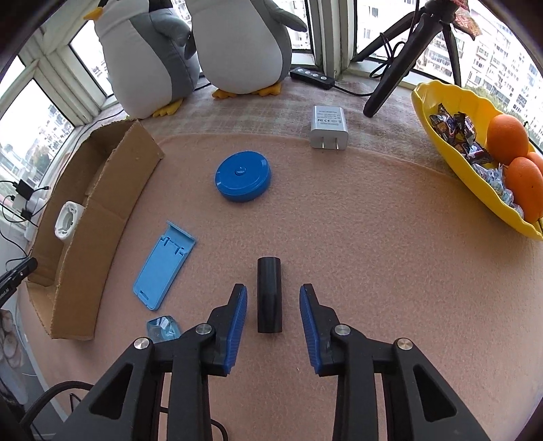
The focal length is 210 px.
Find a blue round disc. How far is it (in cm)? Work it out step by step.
Location: (243, 175)
Edges: (220, 192), (267, 160)
Apparent span = √((267 - 220)² + (192 - 160)²) = 57 px
Real span ≈ 4.9 cm
Depth = focal length × real span / apparent span = 210 × 4.9 / 57 = 18.1 cm
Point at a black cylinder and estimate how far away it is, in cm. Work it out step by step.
Location: (269, 294)
Edges: (269, 256), (270, 333)
Apparent span = √((270 - 269)² + (333 - 256)²) = 77 px
Real span ≈ 5.1 cm
Depth = focal length × real span / apparent span = 210 × 5.1 / 77 = 13.9 cm
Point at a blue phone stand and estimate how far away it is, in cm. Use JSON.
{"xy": [164, 265], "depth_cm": 16.5}
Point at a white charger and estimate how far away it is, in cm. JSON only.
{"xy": [328, 127], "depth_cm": 16.6}
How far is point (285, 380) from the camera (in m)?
0.122
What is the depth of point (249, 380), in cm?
12.5
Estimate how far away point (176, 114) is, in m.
0.265
